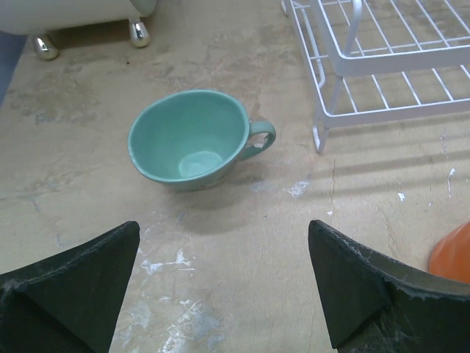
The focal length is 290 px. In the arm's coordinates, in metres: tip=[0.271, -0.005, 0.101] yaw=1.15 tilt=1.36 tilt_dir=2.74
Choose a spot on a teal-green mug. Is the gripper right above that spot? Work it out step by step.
Teal-green mug: pixel (186, 139)
Going straight down, the gripper lands at: (238, 268)
Offset right in the image: about -0.047 m
Offset up in the image: about 0.114 m
Image right, in the arm's axes = (cos(yaw), sin(yaw)) = (cos(1.15), sin(1.15)) = (0.408, 0.913)
Image up, in the arm's axes = (-sin(yaw), cos(yaw)) = (-0.913, 0.408)
Move = offset right * image right + offset up * image up = -0.047 * (0.408, 0.913) + 0.114 * (-0.913, 0.408) = (-0.123, 0.004) m
Goal = tip + move = (0.271, -0.005) + (-0.123, 0.004) = (0.148, -0.001) m
Length of the move = sqrt((-0.123)^2 + 0.004^2) = 0.123 m
Lined up (within 0.02 m)? 0.123 >= 0.02, so no
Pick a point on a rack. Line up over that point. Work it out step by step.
Rack: pixel (379, 66)
Going straight down, the gripper lands at: (238, 268)
Offset right in the image: about 0.098 m
Offset up in the image: about 0.097 m
Image right, in the arm's axes = (cos(yaw), sin(yaw)) = (cos(1.15), sin(1.15)) = (0.408, 0.913)
Image up, in the arm's axes = (-sin(yaw), cos(yaw)) = (-0.913, 0.408)
Move = offset right * image right + offset up * image up = 0.098 * (0.408, 0.913) + 0.097 * (-0.913, 0.408) = (-0.049, 0.129) m
Goal = tip + move = (0.271, -0.005) + (-0.049, 0.129) = (0.222, 0.124) m
Length of the move = sqrt((-0.049)^2 + 0.129^2) = 0.138 m
Lined up to begin with (within 0.02 m)? 0.138 >= 0.02, so no
